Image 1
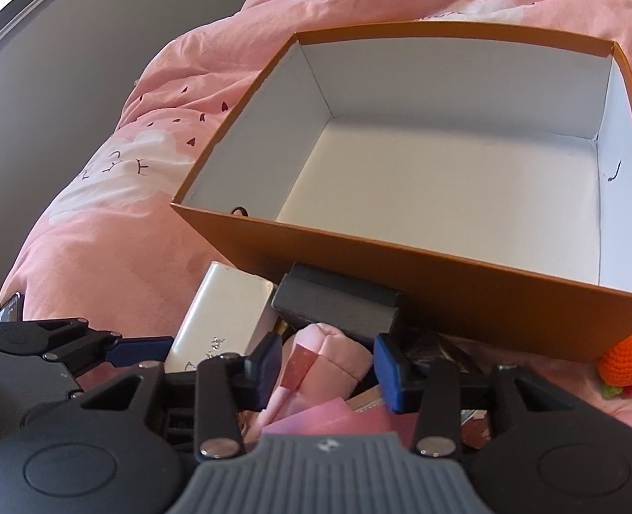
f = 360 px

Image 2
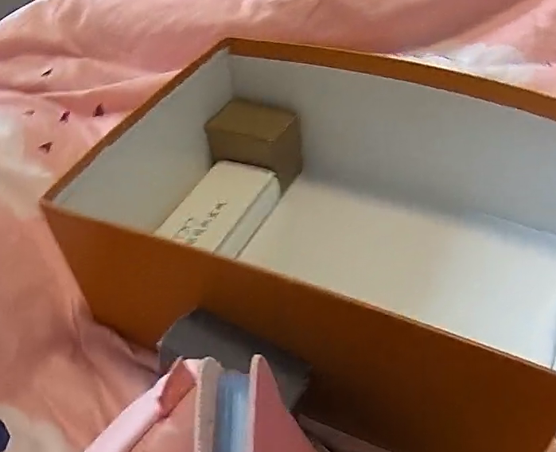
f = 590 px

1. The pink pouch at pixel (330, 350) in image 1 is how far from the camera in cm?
18.3 cm, roughly.
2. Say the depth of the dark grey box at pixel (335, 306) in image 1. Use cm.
That's 21.9 cm.
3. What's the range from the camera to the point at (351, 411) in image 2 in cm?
Maybe 30.6 cm.
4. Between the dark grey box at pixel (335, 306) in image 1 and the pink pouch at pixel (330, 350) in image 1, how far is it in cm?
I'd say 4.0 cm.
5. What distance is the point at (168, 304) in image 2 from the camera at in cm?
32.8 cm from the camera.
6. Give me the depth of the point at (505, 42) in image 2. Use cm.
Close to 54.8 cm.
